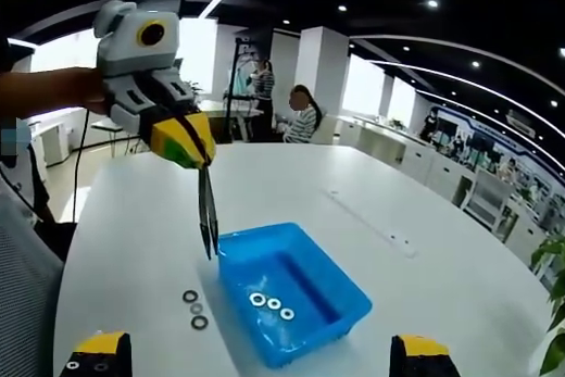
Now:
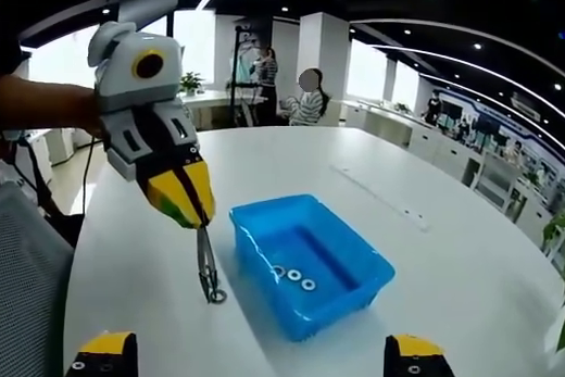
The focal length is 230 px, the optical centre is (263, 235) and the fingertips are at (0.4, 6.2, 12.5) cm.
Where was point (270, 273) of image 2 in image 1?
[249, 302]
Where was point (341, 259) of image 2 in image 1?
[321, 288]
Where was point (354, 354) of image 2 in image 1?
out of view
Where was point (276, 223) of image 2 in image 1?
[259, 250]
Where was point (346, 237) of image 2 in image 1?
[326, 268]
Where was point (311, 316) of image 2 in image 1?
[287, 347]
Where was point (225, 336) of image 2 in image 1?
[205, 361]
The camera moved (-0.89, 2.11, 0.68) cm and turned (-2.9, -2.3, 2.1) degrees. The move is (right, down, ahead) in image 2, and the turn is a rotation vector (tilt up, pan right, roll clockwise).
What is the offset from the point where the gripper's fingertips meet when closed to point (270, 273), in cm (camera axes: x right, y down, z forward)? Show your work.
Same point in image 1: (249, 302)
Lens distortion: too large to triangulate
Depth: about 20.2 cm
Right of the camera = (x - centre x) * depth / focal length = (270 - 263) * 20.2 / 230 = 0.6 cm
Down from the camera = (y - centre y) * depth / focal length = (273 - 235) * 20.2 / 230 = 3.3 cm
From the fingertips = (right, down, depth) - fingertips = (0.6, 3.3, 20.2) - (0.4, 6.2, 12.5) = (0.2, -2.9, 7.7) cm
Is that point where the fingertips would close? no
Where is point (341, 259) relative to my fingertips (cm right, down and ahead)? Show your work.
Same point in image 1: (321, 288)
Lens distortion: too large to triangulate
Depth: about 27.4 cm
Right of the camera: about 9.8 cm
Down from the camera: about 3.0 cm
From the fingertips = (right, down, depth) - fingertips = (9.8, 3.0, 27.4) - (0.4, 6.2, 12.5) = (9.4, -3.2, 14.9) cm
Is that point where the fingertips would close? no
